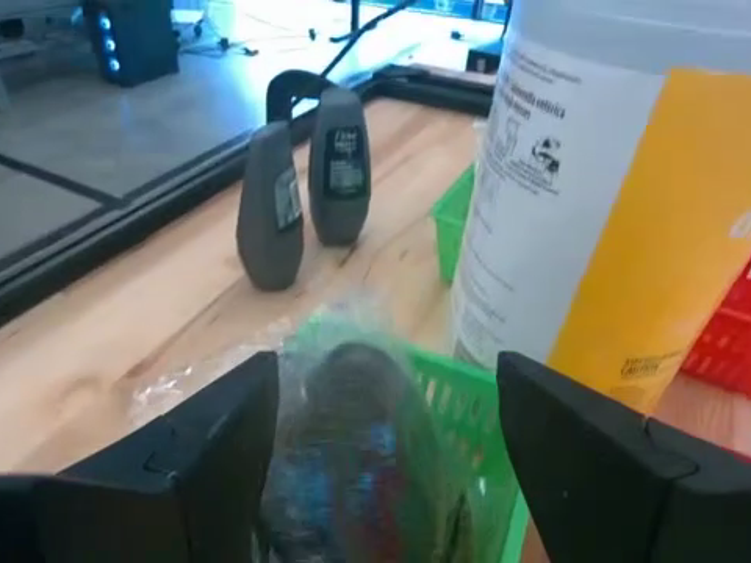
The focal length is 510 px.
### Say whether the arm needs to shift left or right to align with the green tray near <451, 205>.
Right.

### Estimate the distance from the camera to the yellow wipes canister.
Approximately 13.6 cm.

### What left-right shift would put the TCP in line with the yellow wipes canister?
7.7 cm right.

